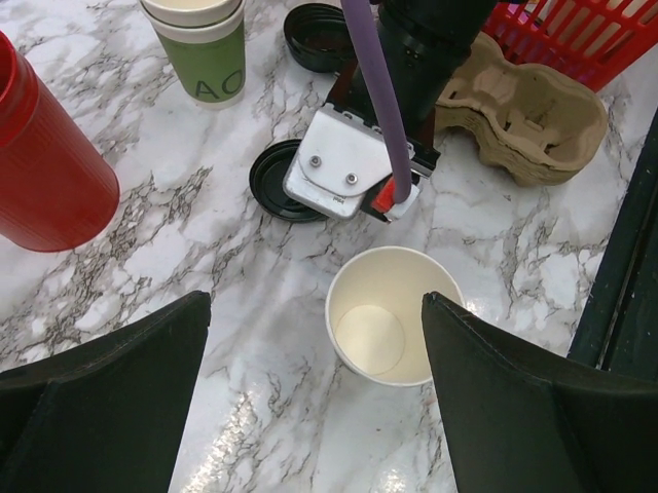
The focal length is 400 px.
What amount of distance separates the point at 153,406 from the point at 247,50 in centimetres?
44.6

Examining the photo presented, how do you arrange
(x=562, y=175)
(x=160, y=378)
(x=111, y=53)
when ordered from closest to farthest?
(x=160, y=378) < (x=562, y=175) < (x=111, y=53)

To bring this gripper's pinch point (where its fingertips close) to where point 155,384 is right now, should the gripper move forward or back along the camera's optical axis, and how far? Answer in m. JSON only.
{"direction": "back", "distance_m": 0.045}

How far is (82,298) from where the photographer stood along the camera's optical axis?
0.343 metres

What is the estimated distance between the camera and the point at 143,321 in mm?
111

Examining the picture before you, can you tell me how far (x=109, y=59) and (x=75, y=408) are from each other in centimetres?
47.8

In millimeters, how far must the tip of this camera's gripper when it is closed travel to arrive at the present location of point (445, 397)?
56

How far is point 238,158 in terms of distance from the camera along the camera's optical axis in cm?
40.4

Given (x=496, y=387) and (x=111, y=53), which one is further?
(x=111, y=53)

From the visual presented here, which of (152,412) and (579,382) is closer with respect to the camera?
(579,382)

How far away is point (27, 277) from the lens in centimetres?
34.5

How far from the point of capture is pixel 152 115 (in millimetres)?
415

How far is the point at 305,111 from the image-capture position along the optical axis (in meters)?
0.432

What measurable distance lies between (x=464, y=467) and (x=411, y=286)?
19.4 centimetres

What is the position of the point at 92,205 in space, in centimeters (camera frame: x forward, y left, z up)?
(34.1, 20.5, 3.9)

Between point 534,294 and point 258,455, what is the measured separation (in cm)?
28.3

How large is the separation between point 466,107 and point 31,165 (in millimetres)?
349

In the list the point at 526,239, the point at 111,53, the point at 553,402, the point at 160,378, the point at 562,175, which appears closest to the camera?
the point at 553,402

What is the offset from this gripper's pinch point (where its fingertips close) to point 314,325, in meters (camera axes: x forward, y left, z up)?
(0.202, 0.009, -0.045)

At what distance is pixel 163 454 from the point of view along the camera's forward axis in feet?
0.361

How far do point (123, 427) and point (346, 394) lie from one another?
263mm

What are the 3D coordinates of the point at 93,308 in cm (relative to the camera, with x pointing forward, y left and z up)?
(34.0, 20.4, -4.9)

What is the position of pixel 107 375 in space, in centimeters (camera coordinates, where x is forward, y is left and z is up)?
(8.2, 4.6, -2.6)

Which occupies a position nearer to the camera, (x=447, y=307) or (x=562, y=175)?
(x=447, y=307)

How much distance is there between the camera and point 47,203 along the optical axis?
0.301 meters

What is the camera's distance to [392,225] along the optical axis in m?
0.392

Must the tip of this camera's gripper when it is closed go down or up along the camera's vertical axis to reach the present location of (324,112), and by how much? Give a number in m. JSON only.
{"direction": "up", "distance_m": 0.088}
